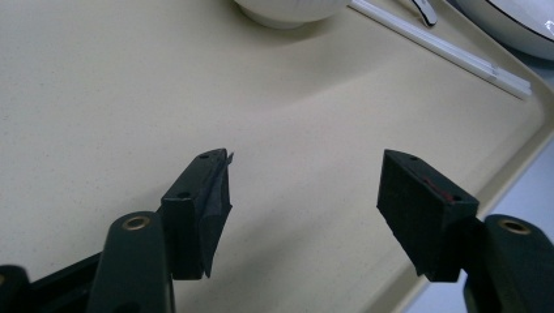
please estimate depth for the point at (90, 281)
Give it in cm. Answer in JSON.
Answer:
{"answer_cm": 6.5}
depth check: the tray at (98, 98) beyond the point at (101, 215)? Answer in JSON.
Answer:
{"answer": true}
Which is farther away in this picture, the point at (532, 115) or the point at (162, 145)? Answer in JSON.
Answer:
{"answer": "point at (532, 115)"}
Next: depth of the point at (418, 118) minus depth of the point at (17, 150). Give it in cm. Answer in JSON.
Answer:
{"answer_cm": 8.0}
Depth estimate for the point at (162, 248), please. Give it in cm. Answer in JSON.
Answer:
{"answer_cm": 6.1}
how far between the point at (532, 115) and the point at (418, 118)
Give it in cm. Answer in JSON.
Answer:
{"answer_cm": 13.6}
